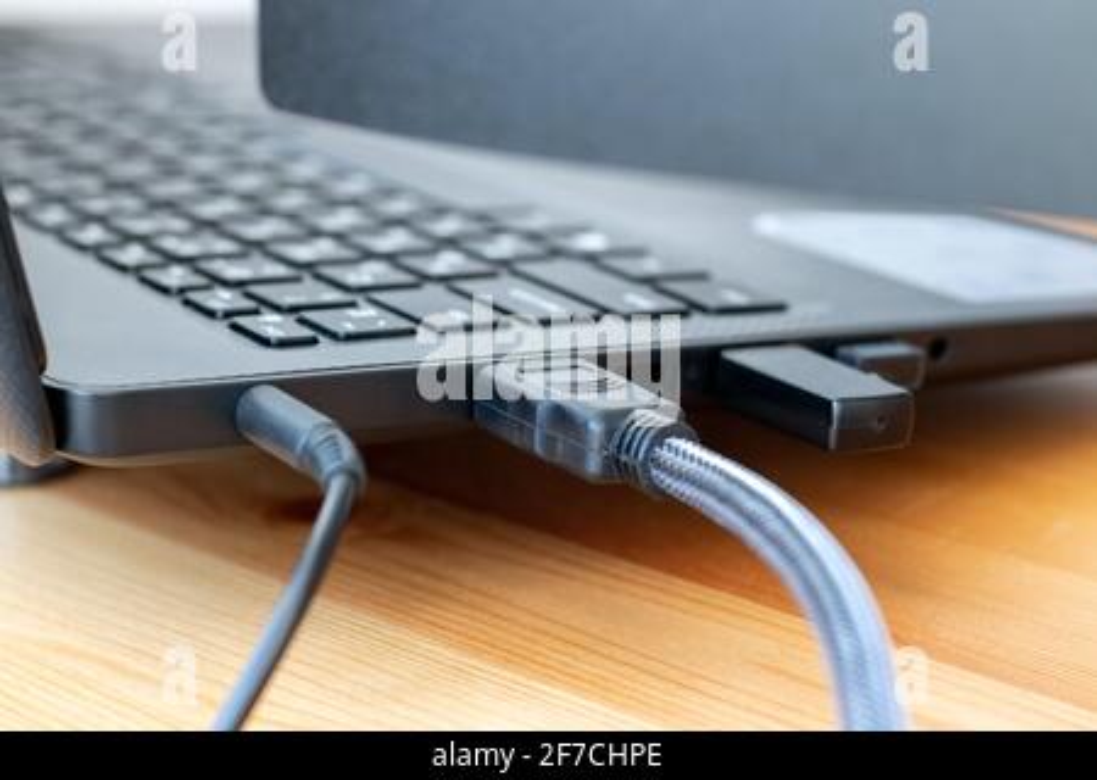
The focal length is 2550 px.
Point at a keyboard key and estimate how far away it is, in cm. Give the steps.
Pixel: (600, 288)
Edges: (518, 266), (686, 310)
Size in pixels = sqrt((686 - 518)**2 + (310 - 266)**2) = 174 px
Actual size ~ 3.3 cm
Depth = focal length * actual size / size in pixels = 2550 * 3.3 / 174 = 48.4 cm
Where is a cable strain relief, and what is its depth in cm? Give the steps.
Pixel: (644, 444)
Edges: (622, 478), (666, 415)
Size in pixels = sqrt((666 - 622)**2 + (478 - 415)**2) = 77 px
Actual size ~ 1.2 cm
Depth = focal length * actual size / size in pixels = 2550 * 1.2 / 77 = 39.7 cm
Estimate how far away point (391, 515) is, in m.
0.468
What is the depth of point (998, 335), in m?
0.490
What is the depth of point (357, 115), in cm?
48.8
